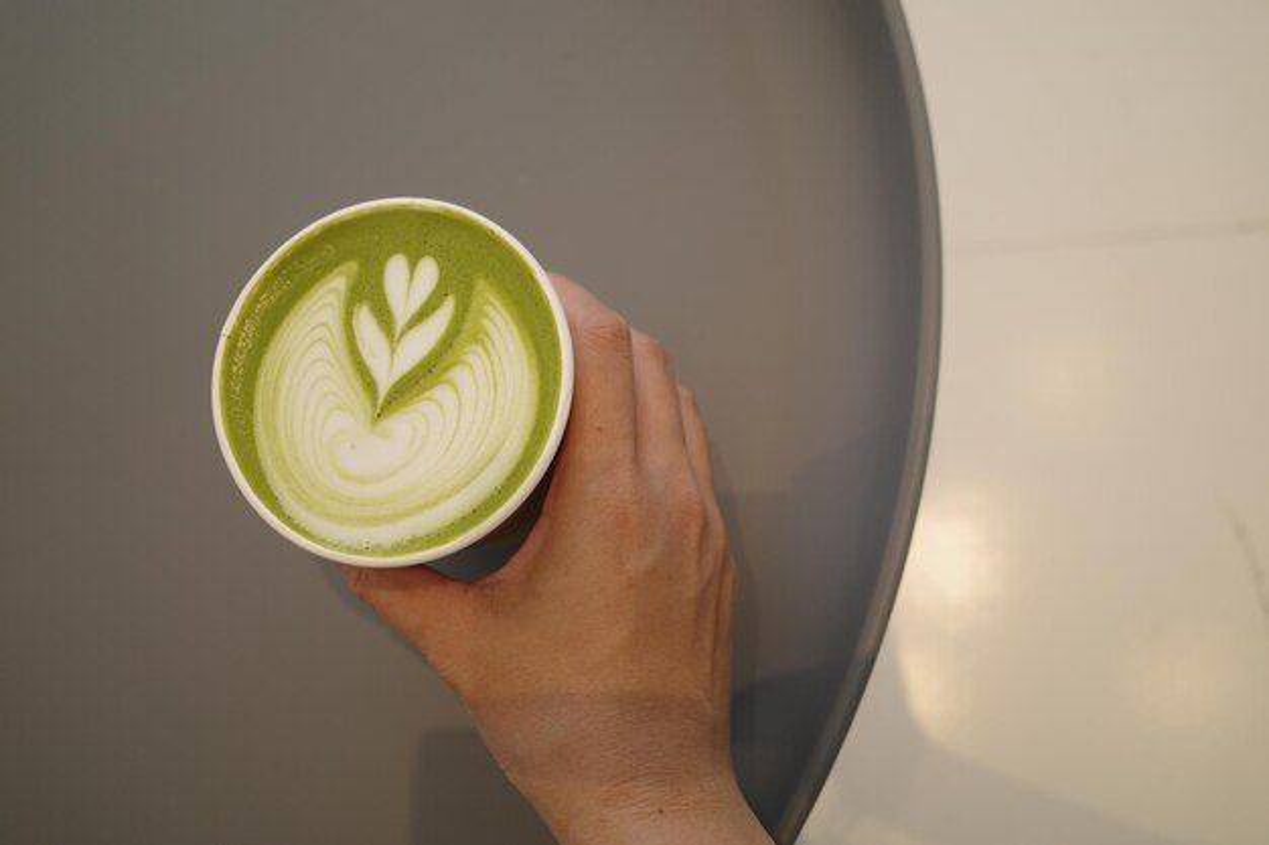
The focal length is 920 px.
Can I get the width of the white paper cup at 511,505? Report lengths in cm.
I'd put it at 8.9cm.
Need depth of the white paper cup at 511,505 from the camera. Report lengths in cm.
I'd estimate 21.9cm.
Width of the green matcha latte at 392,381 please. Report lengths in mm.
About 89mm.
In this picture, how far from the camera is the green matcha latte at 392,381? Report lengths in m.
Its depth is about 0.239m.
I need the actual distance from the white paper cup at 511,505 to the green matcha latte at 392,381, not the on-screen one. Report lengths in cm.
Just about 4.9cm.
